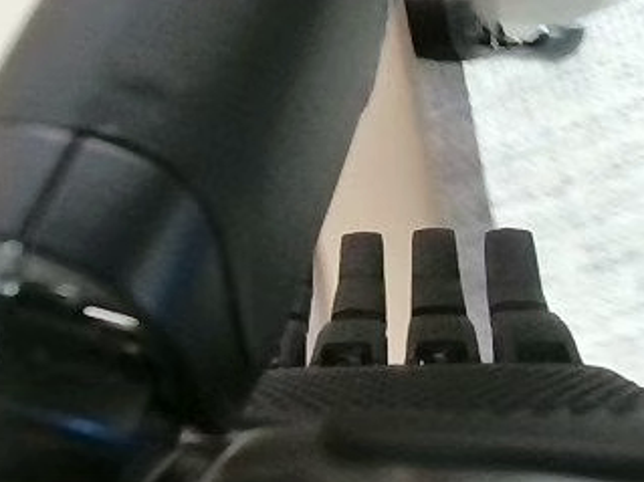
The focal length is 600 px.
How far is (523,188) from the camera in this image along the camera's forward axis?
0.661m

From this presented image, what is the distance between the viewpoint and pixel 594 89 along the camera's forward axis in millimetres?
638

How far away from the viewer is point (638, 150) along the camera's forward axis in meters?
0.630

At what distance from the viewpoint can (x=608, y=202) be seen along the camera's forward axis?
2.099 feet

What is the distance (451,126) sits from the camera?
676mm

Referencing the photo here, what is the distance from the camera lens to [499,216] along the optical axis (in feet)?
2.196

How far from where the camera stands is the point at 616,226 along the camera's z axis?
639mm
